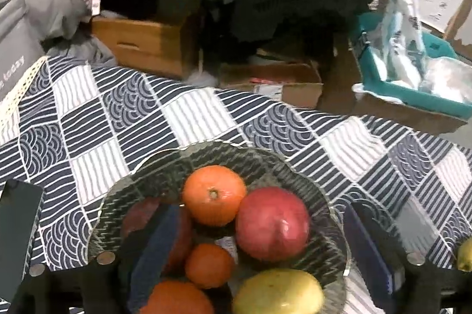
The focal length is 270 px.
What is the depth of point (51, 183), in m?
0.251
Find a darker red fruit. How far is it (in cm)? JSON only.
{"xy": [141, 214], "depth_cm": 20.9}
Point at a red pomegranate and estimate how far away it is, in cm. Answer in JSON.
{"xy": [273, 223], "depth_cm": 21.4}
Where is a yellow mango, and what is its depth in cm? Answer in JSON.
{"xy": [279, 298], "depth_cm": 17.9}
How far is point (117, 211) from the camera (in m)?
0.238
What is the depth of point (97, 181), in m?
0.268
